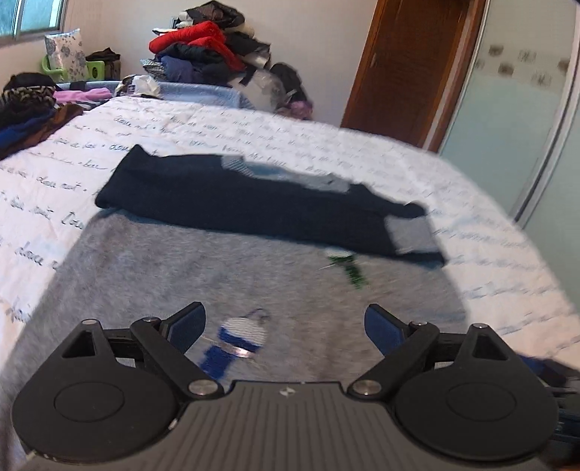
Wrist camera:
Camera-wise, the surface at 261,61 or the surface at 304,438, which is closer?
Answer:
surface at 304,438
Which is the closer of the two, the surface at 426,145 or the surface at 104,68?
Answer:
surface at 104,68
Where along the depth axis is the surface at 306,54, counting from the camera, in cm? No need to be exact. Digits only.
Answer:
213
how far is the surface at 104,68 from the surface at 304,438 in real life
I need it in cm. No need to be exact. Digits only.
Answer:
292
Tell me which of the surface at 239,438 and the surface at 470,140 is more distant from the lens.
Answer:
surface at 470,140
